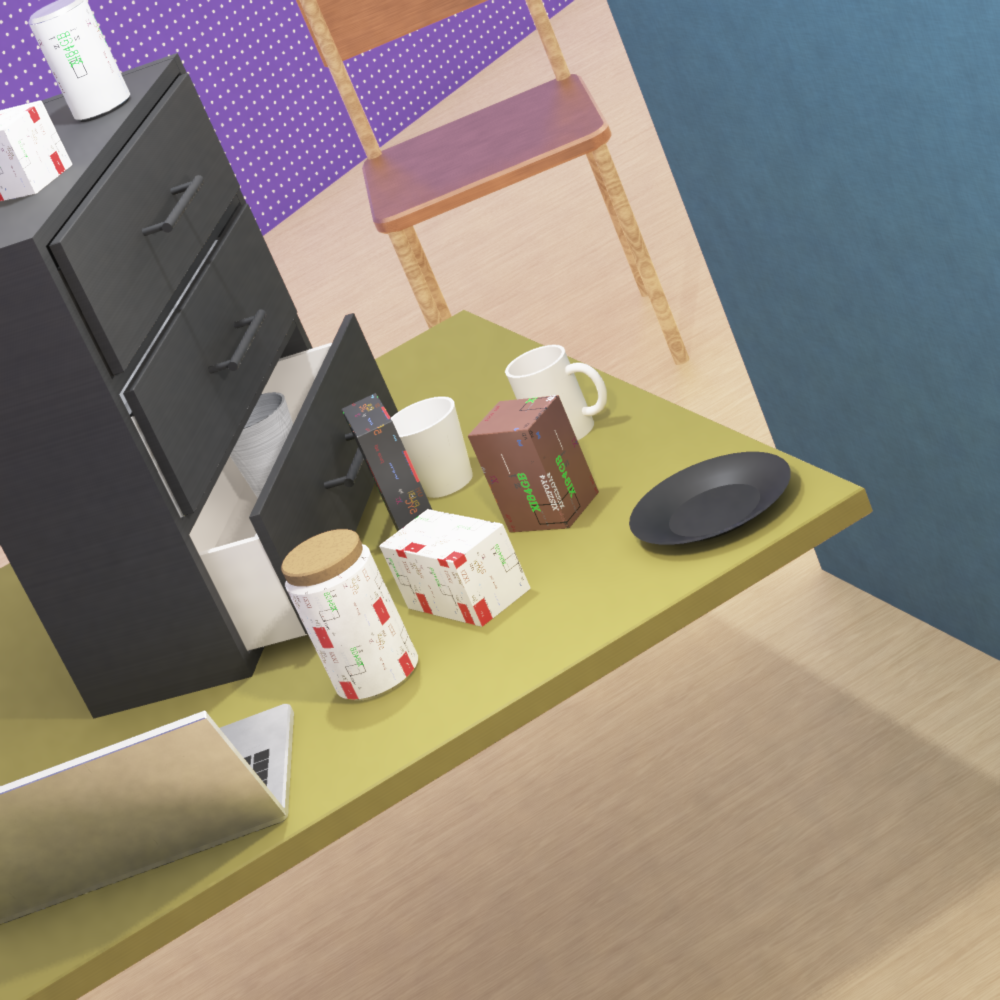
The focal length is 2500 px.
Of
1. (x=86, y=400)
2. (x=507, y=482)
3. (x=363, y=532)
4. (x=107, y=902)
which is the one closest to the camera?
(x=107, y=902)

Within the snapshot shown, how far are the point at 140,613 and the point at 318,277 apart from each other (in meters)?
3.18

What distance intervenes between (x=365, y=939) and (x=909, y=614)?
2.838ft

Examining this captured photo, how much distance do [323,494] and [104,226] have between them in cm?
38.6

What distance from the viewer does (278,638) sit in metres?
2.58

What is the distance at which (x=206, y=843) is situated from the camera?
7.518 feet

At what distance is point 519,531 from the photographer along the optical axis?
8.632 ft

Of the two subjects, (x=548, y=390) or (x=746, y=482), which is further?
(x=548, y=390)

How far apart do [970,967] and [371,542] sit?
805 mm

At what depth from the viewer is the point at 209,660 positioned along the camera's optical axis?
8.437 ft

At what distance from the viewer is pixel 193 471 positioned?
8.341 feet

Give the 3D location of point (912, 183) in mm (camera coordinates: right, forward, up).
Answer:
(460, 2791, 353)

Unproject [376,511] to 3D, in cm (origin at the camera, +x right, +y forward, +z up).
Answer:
(-13.9, 281.9, -1.3)

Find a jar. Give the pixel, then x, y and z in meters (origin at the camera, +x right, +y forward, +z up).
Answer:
(349, 615), at (-0.144, 2.387, -0.110)

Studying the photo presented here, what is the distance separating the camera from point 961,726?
3149 mm

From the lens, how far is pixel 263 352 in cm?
280.4

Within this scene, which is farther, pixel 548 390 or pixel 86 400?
pixel 548 390

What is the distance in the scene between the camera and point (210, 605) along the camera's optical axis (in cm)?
253.9

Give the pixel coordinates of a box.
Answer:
(387, 460)
